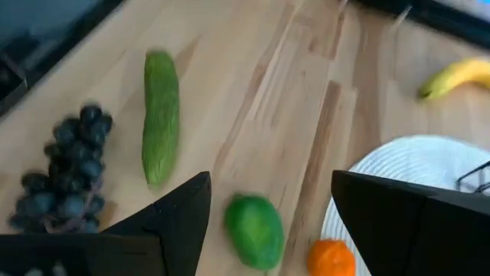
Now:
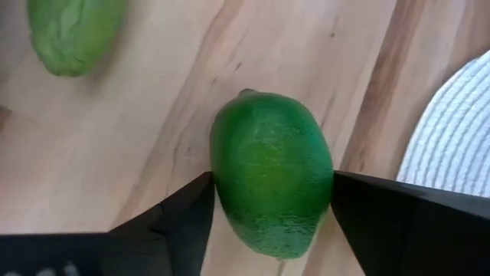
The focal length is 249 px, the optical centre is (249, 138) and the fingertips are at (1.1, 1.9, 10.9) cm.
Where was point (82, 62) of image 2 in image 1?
[161, 178]
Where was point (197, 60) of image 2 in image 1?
[213, 173]
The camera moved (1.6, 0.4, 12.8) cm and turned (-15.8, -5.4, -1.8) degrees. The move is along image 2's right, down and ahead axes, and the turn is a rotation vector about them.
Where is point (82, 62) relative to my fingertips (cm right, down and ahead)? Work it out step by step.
Same point in image 1: (161, 178)
Lens distortion: small
Corrected for the turn = (161, 178) rotated by (15.8, 5.4, 1.8) degrees = (187, 106)
Disparity in x = 187 - 82 = 105 px
Pixels from centre = 187 - 249 = -62 px
Depth = (focal length · move right - pixels from centre · move ahead) / disparity = (249 · 1.6 - (-62) · 12.8) / 105 = (398.4 - (-793.6)) / 105 = 1192 / 105 = 11.4 cm
Right of the camera = (x - centre x) · depth / focal length = (82 - 249) · 11.4 / 249 = -7.6 cm
Down from the camera = (y - centre y) · depth / focal length = (62 - 138) · 11.4 / 249 = -3.5 cm
From the fingertips = (right, down, depth) - fingertips = (-7.6, -3.5, 11.4) - (1.1, 1.9, 10.9) = (-8.7, -5.4, 0.5) cm
Between the fingers? no
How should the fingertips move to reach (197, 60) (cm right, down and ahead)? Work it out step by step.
Same point in image 1: (213, 173)
Lens distortion: small
Corrected for the turn = (213, 173) rotated by (15.8, 5.4, 1.8) degrees = (237, 103)
Disparity in y = 103 - 60 = 43 px
Pixels from centre = 103 - 138 = -35 px
Depth = (focal length · move down - pixels from centre · move ahead) / disparity = (249 · 0.4 - (-35) · 12.8) / 43 = (99.6 - (-448)) / 43 = 547.6 / 43 = 12.7 cm
Right of the camera = (x - centre x) · depth / focal length = (197 - 249) · 12.7 / 249 = -2.7 cm
Down from the camera = (y - centre y) · depth / focal length = (60 - 138) · 12.7 / 249 = -4.0 cm
From the fingertips = (right, down, depth) - fingertips = (-2.7, -4.0, 12.7) - (1.1, 1.9, 10.9) = (-3.8, -5.9, 1.8) cm
Between the fingers? no
